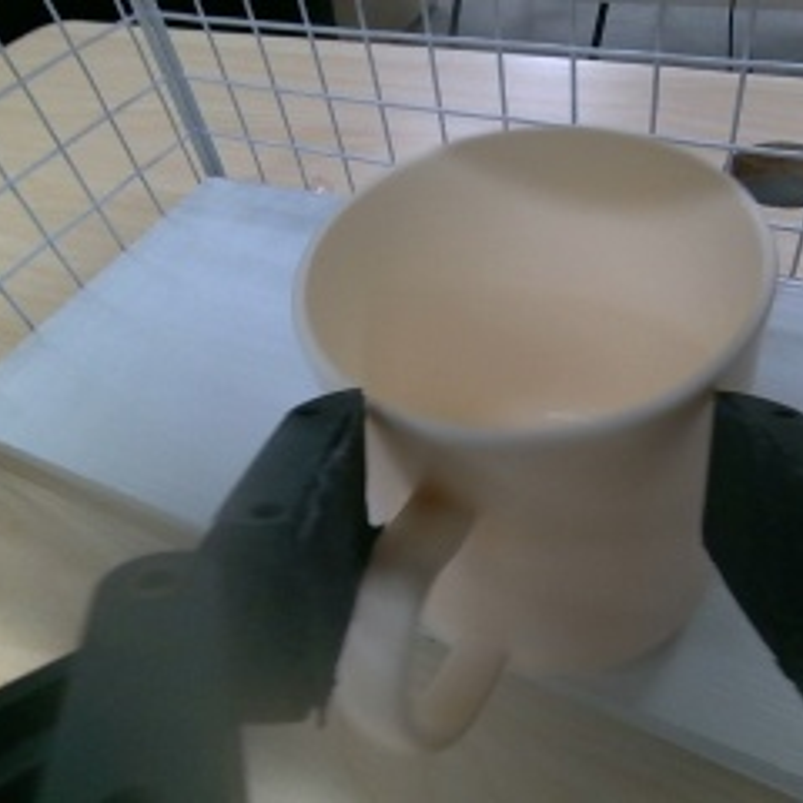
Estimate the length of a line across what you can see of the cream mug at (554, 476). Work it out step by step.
True size ≈ 12.5 cm
Opposite edges: (518, 130), (575, 669)
Apparent size = √((575 - 518)² + (669 - 130)²) = 542 px
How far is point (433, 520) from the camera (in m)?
0.104
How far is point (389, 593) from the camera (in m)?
0.093
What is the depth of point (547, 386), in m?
0.207
